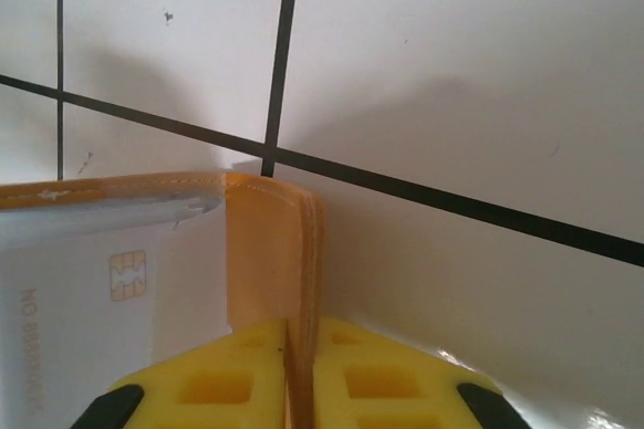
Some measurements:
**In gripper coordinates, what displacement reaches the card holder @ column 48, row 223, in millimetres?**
51 to the left, then 24 up, then 7 forward

